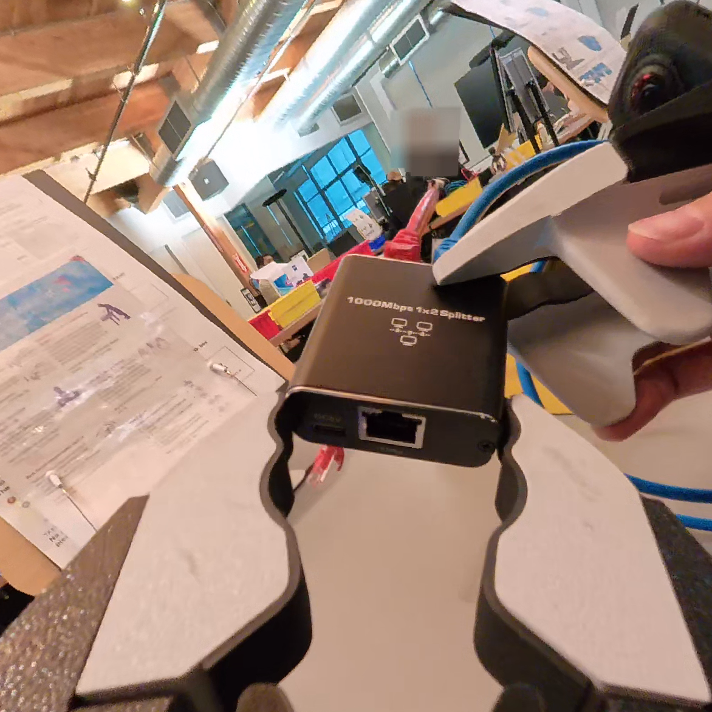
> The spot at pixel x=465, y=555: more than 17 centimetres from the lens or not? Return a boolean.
true
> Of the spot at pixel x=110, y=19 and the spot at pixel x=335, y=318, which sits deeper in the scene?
the spot at pixel x=110, y=19
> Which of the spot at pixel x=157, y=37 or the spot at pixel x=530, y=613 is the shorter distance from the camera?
the spot at pixel x=530, y=613
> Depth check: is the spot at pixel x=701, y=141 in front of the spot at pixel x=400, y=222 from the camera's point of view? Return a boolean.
true
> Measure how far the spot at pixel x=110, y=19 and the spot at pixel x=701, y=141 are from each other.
582.4 centimetres
